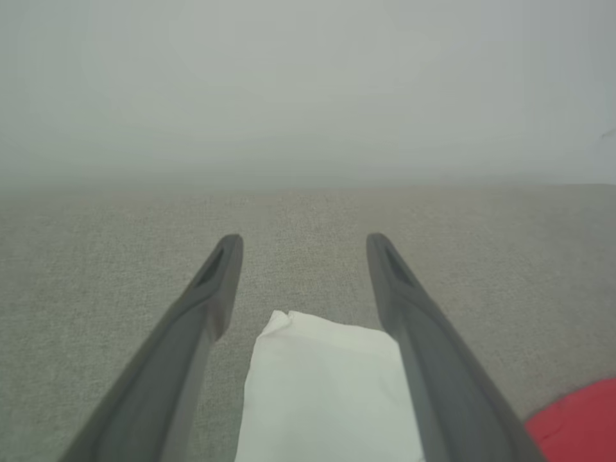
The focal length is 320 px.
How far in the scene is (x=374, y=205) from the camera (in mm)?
354

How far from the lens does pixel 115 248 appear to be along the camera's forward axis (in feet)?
0.866

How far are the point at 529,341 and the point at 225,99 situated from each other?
41.5 cm

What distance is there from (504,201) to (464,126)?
168 millimetres

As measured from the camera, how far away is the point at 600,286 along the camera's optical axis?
1.006 ft

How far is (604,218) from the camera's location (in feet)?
1.322

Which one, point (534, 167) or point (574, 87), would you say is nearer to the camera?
point (574, 87)

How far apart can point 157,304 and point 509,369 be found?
0.860 feet

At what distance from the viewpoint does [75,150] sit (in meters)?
0.418

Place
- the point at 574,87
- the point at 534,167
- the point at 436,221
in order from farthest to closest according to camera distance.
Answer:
the point at 534,167 → the point at 574,87 → the point at 436,221

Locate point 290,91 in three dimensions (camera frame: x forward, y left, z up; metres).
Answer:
(0.412, 0.023, 0.185)

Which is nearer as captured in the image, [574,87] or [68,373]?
[68,373]

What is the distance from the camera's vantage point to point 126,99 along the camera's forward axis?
1.256ft

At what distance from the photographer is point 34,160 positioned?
41.8 centimetres

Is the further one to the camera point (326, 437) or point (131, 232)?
point (131, 232)

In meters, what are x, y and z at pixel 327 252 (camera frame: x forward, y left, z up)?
(0.289, -0.018, -0.019)

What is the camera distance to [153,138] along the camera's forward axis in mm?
425

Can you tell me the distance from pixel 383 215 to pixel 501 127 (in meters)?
0.340

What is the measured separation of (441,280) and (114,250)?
11.06 inches

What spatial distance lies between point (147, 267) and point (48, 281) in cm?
6.9

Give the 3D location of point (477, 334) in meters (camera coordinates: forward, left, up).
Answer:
(0.247, -0.133, -0.081)

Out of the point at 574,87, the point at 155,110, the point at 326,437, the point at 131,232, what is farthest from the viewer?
the point at 574,87

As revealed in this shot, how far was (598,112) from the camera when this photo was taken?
526mm
